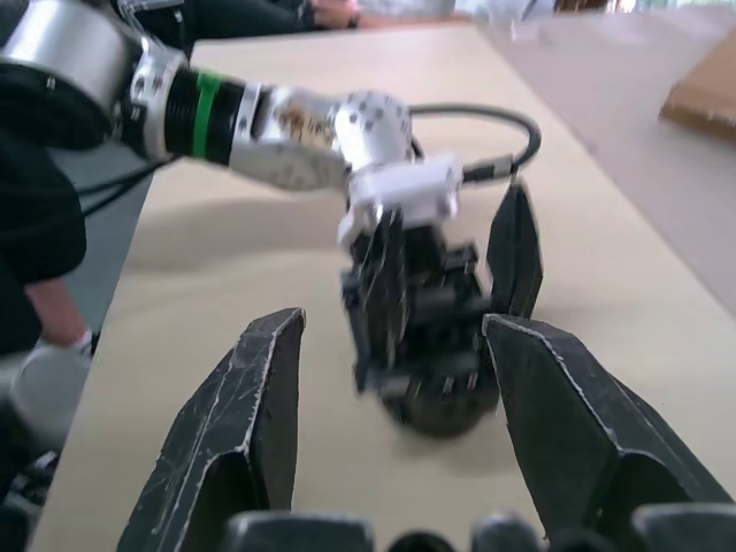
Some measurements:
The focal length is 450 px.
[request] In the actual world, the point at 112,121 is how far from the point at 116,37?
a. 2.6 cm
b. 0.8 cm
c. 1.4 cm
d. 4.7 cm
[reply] d
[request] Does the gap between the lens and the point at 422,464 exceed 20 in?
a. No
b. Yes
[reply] a
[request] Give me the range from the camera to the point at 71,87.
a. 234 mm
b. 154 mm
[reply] a
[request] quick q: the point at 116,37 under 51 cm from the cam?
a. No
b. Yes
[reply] b
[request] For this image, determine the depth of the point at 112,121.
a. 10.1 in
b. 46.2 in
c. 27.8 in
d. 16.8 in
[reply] a
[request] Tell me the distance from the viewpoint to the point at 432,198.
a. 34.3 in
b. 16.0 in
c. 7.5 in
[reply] c
